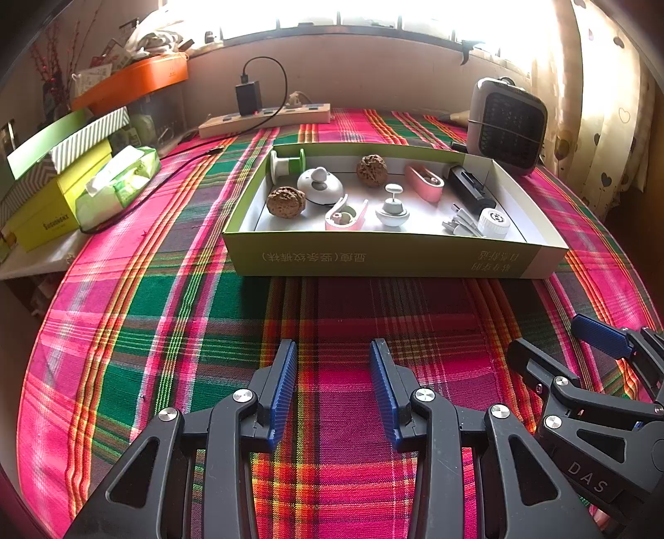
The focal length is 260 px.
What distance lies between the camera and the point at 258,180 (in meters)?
0.188

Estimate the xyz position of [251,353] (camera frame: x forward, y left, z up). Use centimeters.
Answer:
(12.7, 4.2, -3.8)

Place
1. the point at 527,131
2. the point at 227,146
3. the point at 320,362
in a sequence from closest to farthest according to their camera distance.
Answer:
the point at 320,362 < the point at 527,131 < the point at 227,146

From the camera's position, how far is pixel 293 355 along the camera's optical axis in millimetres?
110

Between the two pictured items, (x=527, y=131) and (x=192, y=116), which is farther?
(x=192, y=116)

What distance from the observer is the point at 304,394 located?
0.113 meters

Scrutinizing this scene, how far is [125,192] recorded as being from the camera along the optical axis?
0.221m

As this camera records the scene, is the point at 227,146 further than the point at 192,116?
No

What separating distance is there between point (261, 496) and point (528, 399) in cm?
14.6

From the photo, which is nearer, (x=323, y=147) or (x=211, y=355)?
(x=211, y=355)

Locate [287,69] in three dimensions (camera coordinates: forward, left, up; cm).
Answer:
(42.3, 10.0, 47.9)

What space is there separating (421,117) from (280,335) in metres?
0.568

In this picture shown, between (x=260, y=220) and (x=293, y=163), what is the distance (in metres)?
0.066

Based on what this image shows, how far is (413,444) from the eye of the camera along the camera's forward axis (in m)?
0.064

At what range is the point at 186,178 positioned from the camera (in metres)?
0.265

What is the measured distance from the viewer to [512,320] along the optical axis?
135 mm

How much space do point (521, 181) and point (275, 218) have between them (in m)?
0.338

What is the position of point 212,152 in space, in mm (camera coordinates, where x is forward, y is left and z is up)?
(311, 175, 190)

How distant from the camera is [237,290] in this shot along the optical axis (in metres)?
0.154

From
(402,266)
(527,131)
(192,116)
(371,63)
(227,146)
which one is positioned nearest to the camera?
(402,266)

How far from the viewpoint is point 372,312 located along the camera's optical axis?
0.143m

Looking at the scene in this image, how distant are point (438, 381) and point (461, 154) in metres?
0.228

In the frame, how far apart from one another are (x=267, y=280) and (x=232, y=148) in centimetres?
28.1
